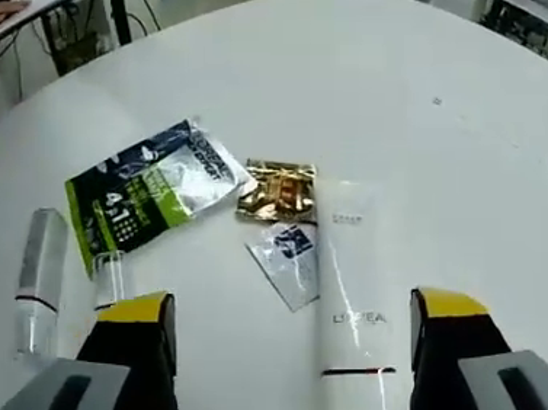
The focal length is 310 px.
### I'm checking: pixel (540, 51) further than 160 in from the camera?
no

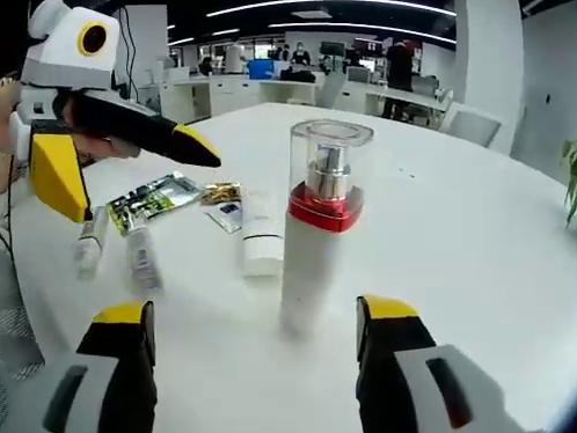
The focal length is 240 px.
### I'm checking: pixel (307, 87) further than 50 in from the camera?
yes

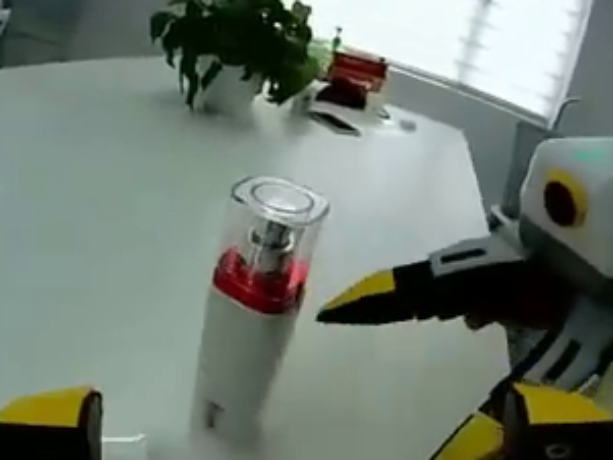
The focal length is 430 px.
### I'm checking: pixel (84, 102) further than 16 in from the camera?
yes

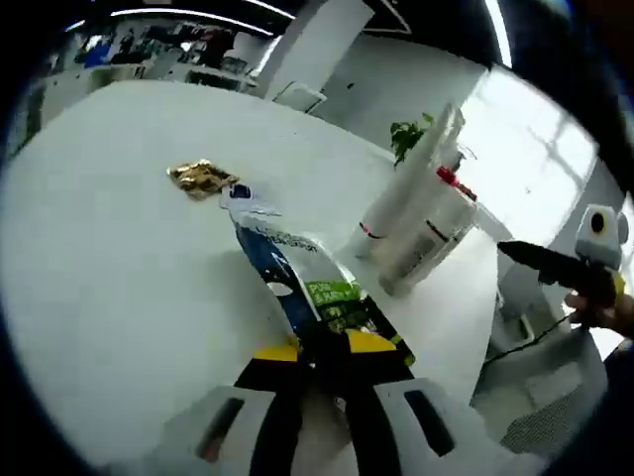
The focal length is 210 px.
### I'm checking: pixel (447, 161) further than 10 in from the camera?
no

